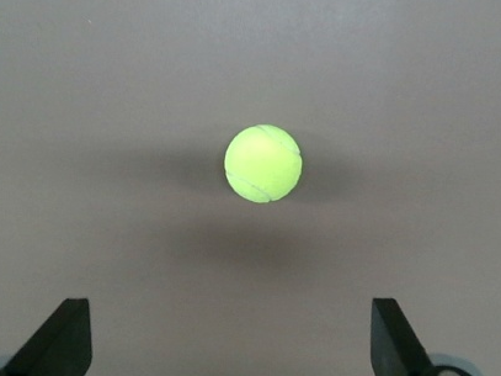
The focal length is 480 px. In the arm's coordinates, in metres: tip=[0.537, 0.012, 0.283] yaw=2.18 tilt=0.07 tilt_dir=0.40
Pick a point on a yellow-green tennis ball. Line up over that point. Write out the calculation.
Yellow-green tennis ball: at (262, 157)
Going straight down, the gripper lands at: (254, 157)
Error right in the image ≈ 0.007 m
Error up in the image ≈ 0.000 m
Image right, in the arm's axes = (cos(yaw), sin(yaw)) = (cos(2.18), sin(2.18)) = (-0.572, 0.820)
Image up, in the arm's axes = (-sin(yaw), cos(yaw)) = (-0.820, -0.572)
Move = error right × image right + error up × image up = 0.007 × (-0.572, 0.820) + 0.000 × (-0.820, -0.572) = (-0.004, 0.006) m
Target = tip + move = (0.537, 0.012) + (-0.004, 0.006) = (0.533, 0.018) m
Length of the move = √((-0.004)² + 0.006²) = 0.007 m
Already lined up (within 0.02 m)? 0.007 < 0.02, so yes
